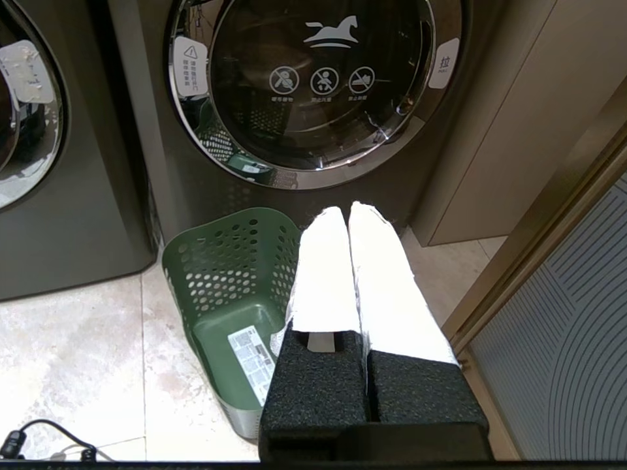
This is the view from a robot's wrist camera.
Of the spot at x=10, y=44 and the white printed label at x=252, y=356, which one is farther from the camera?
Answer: The white printed label at x=252, y=356
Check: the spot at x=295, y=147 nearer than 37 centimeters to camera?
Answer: Nope
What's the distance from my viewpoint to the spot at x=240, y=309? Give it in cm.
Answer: 104.1 centimeters
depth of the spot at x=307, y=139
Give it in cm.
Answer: 84.0 centimeters
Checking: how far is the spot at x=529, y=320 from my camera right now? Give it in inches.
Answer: 30.4 inches
